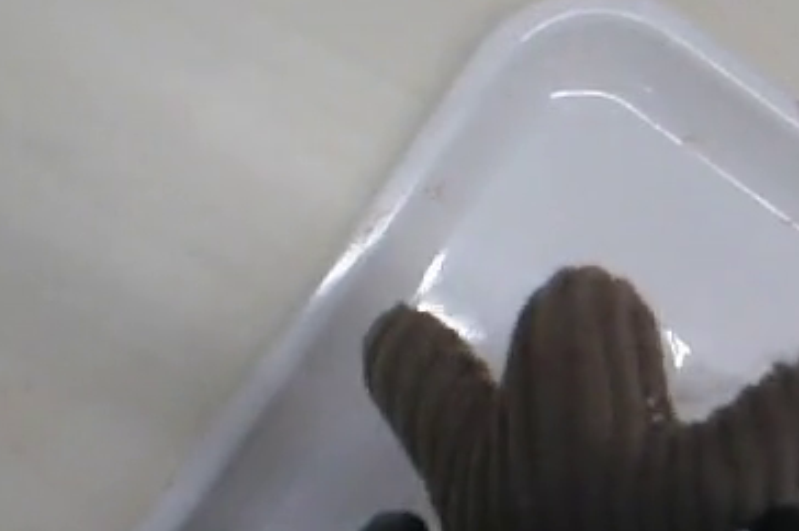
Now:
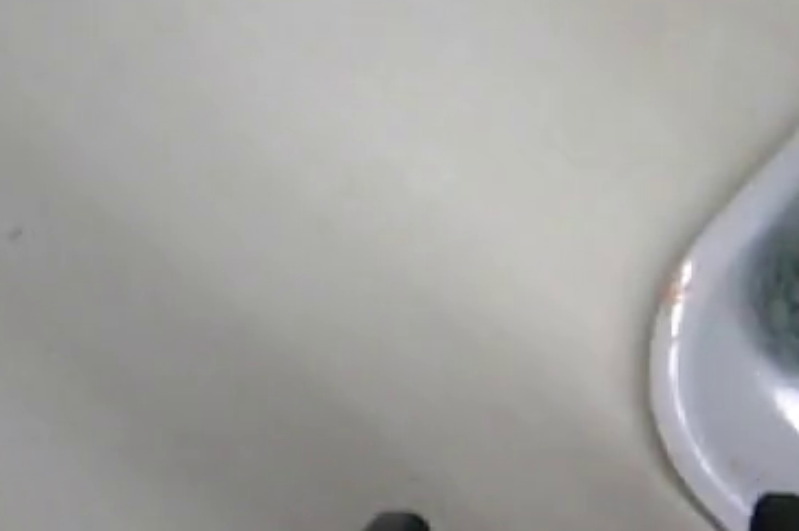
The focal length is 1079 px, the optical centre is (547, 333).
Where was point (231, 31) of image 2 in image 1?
out of view
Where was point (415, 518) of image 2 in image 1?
on the gripper
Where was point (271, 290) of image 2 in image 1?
out of view
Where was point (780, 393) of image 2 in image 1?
out of view
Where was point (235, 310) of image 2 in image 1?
out of view
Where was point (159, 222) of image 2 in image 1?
out of view
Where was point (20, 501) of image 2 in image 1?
out of view
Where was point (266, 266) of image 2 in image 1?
out of view
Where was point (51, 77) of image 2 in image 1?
out of view
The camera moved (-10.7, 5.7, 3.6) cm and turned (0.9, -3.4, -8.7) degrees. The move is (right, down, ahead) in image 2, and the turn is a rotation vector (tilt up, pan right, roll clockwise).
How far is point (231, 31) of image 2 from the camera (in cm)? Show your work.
Same point in image 1: out of view, so can't triangulate
Estimated depth: about 17.8 cm
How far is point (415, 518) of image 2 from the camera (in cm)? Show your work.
Same point in image 1: it moves with the camera, so can't triangulate
Estimated depth: about 11.3 cm
